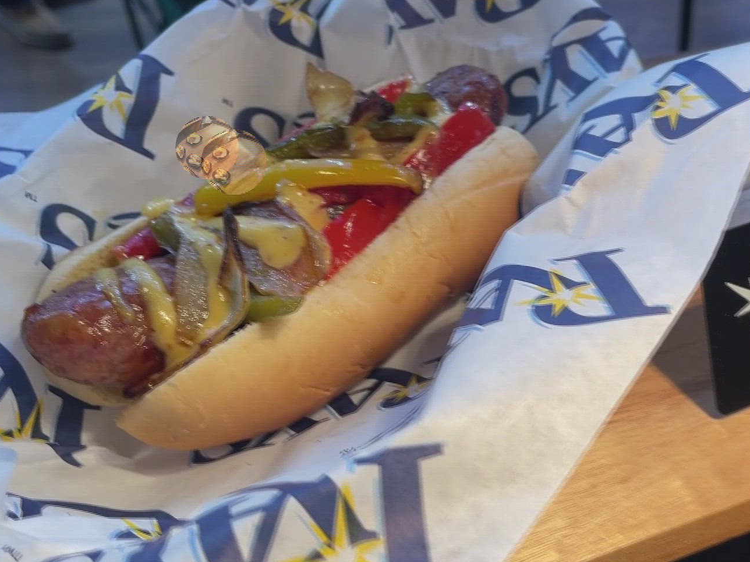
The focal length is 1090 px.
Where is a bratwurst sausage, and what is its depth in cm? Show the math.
Location: (95, 333)
Edges: (25, 341), (148, 326)
Apparent size = √((148 - 25)² + (341 - 326)²) = 124 px
Physical size ≈ 3.7 cm
Depth = focal length · physical size / apparent size = 1090 · 3.7 / 124 = 32.5 cm
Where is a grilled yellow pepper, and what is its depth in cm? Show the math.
Location: (310, 180)
Edges: (194, 196), (415, 171)
Apparent size = √((415 - 194)² + (196 - 171)²) = 222 px
Physical size ≈ 7.6 cm
Depth = focal length · physical size / apparent size = 1090 · 7.6 / 222 = 37.3 cm
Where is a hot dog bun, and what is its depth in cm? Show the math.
Location: (326, 312)
Edges: (126, 430), (534, 165)
Apparent size = √((534 - 126)² + (430 - 165)²) = 487 px
Physical size ≈ 16.4 cm
Depth = focal length · physical size / apparent size = 1090 · 16.4 / 487 = 36.7 cm
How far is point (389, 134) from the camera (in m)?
0.394
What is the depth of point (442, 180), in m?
0.393
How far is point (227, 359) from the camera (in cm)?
34.4
